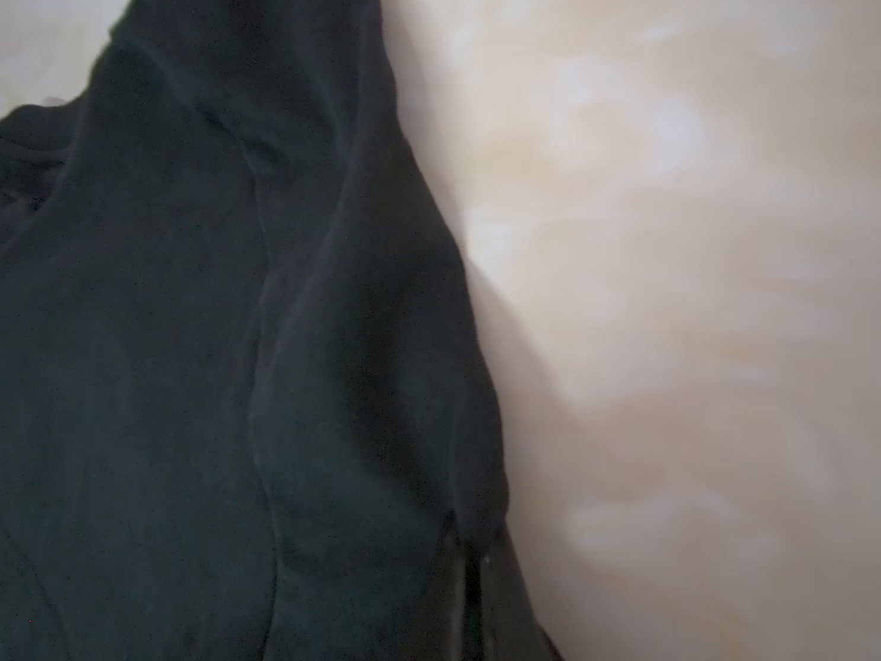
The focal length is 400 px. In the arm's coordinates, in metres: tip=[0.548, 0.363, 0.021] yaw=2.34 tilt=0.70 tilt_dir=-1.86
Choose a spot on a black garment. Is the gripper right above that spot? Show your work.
Black garment: at (227, 425)
Spot straight below the gripper: (473, 524)
Offset right in the picture ≈ -0.072 m
Offset up in the picture ≈ 0.021 m
Picture right, in the arm's axes = (cos(yaw), sin(yaw)) = (cos(2.34), sin(2.34)) = (-0.696, 0.718)
Picture up, in the arm's axes = (-sin(yaw), cos(yaw)) = (-0.718, -0.696)
Move = offset right · picture right + offset up · picture up = -0.072 · (-0.696, 0.718) + 0.021 · (-0.718, -0.696) = (0.035, -0.066) m
Goal = tip + move = (0.548, 0.363) + (0.035, -0.066) = (0.583, 0.297) m
Distance to move = √(0.035² + (-0.066)²) = 0.075 m
Lined up (within 0.02 m)? 0.075 ≥ 0.02, so no
